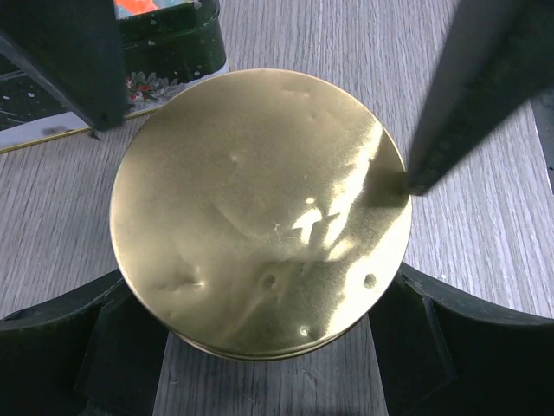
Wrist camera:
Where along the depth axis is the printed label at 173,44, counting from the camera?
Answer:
Looks like 6.0 inches.
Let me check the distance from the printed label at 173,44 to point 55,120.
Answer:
It comes to 2.9 inches.
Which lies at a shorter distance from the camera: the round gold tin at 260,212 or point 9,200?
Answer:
The round gold tin at 260,212 is nearer the lens.
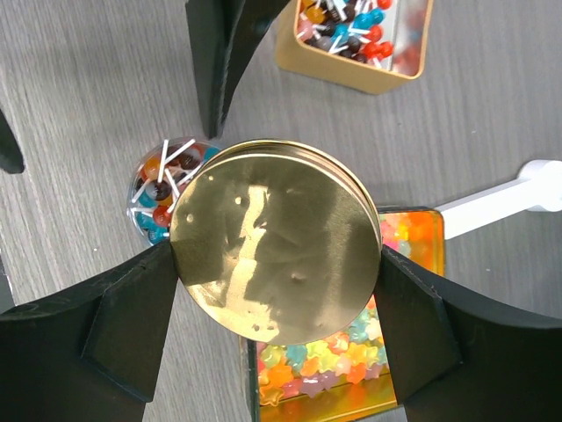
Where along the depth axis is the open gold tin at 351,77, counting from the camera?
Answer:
Looks like 11.4 inches.
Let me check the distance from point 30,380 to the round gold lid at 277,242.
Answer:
It comes to 3.1 inches.
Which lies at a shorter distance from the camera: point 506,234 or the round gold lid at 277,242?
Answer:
The round gold lid at 277,242 is nearer the lens.
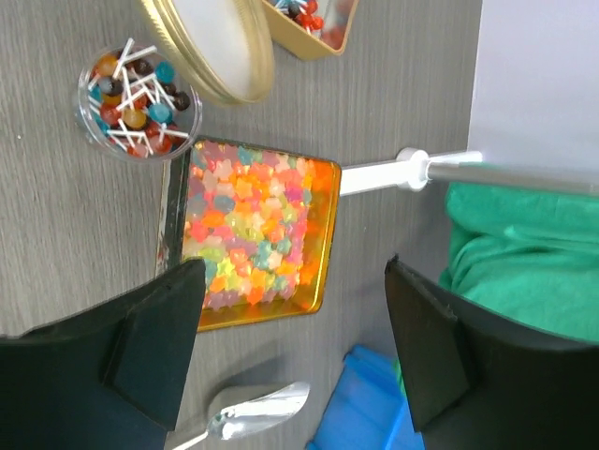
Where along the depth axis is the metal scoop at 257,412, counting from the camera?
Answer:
Looks like 15.4 inches.
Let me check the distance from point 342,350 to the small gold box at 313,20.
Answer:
It comes to 16.8 inches.
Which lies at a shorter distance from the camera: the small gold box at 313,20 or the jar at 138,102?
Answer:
The jar is nearer the lens.
